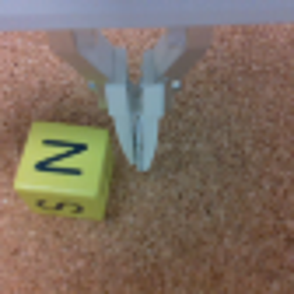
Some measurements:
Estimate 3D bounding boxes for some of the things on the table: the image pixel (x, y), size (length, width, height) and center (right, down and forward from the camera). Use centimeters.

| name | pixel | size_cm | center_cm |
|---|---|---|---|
| yellow letter cube | [64, 169] | [3.5, 3.3, 3.7] | [-3.5, 1.3, 17.2] |

